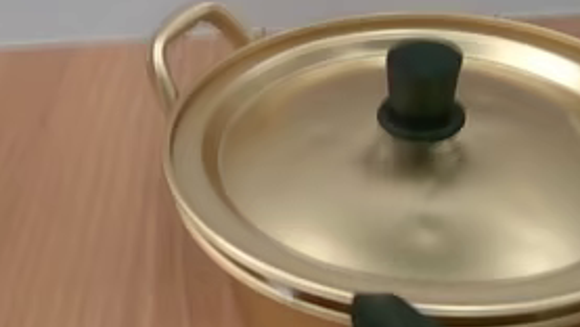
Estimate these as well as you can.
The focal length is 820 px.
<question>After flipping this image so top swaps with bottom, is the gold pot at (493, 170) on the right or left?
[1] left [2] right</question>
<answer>[2] right</answer>
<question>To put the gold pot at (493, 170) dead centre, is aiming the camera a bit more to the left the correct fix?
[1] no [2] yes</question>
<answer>[1] no</answer>
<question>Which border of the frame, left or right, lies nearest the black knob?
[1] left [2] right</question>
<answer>[2] right</answer>
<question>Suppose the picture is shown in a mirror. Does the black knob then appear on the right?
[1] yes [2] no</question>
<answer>[2] no</answer>
